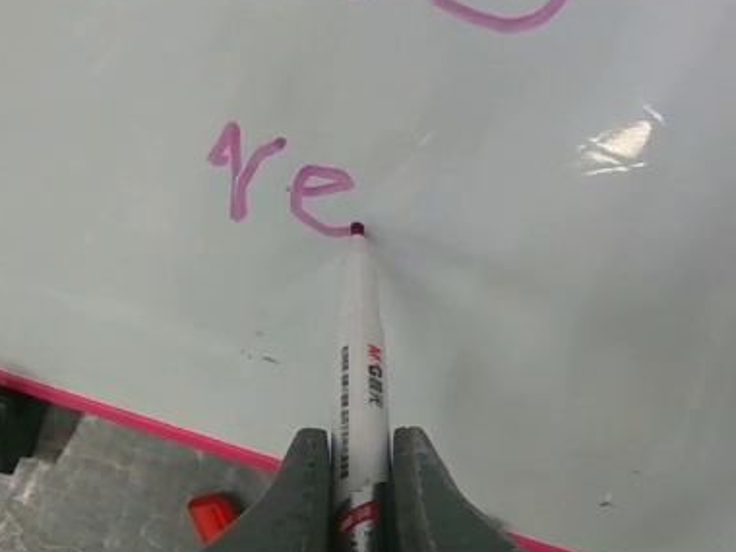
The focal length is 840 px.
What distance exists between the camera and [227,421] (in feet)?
0.803

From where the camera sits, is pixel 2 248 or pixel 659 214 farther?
pixel 2 248

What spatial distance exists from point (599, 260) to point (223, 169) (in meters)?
0.086

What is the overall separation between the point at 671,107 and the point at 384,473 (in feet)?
0.288

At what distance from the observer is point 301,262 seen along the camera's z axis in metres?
0.202

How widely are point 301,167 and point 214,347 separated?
65 mm

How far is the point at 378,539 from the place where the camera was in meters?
0.113

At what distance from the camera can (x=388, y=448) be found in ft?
0.444

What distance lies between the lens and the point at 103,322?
23.2 cm

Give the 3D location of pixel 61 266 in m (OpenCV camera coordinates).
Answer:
(-0.081, -0.002, 0.223)

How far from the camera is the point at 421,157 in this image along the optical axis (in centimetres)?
17.8

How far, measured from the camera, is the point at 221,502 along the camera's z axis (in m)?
0.270

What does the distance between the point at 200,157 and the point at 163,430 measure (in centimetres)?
10.2

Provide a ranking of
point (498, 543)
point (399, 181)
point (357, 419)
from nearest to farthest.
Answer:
point (498, 543), point (357, 419), point (399, 181)

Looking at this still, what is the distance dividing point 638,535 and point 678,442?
4.0 cm

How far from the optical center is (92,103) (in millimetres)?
190

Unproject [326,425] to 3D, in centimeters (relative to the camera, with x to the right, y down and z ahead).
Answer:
(-1.2, 4.3, 23.5)

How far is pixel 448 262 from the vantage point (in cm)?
19.2

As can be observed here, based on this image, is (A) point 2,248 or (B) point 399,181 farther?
(A) point 2,248

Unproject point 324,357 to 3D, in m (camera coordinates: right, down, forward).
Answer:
(-0.011, 0.022, 0.220)

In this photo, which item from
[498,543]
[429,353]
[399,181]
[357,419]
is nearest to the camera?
[498,543]

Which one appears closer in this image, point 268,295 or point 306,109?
point 306,109

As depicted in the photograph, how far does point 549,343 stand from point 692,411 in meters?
0.039
